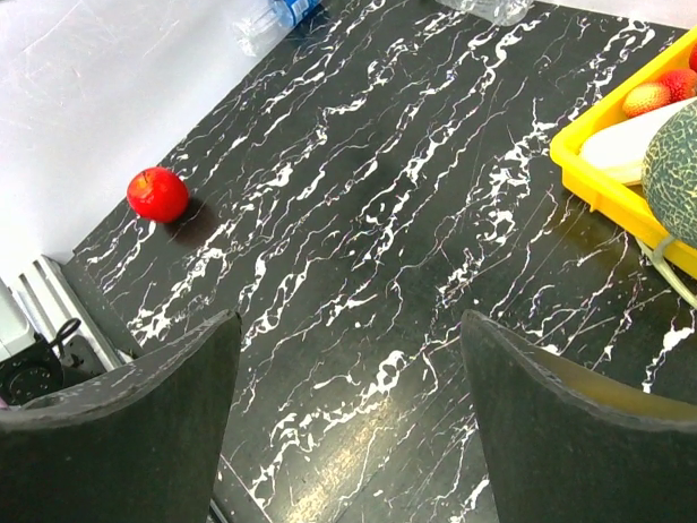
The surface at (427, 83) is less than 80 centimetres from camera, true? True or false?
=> True
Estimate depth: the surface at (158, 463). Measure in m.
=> 0.087 metres
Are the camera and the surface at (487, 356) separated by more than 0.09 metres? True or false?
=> True
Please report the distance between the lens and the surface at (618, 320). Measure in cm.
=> 38.9 centimetres
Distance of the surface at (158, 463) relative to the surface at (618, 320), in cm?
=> 41.2 centimetres
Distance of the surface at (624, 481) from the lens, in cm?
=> 6.0 centimetres
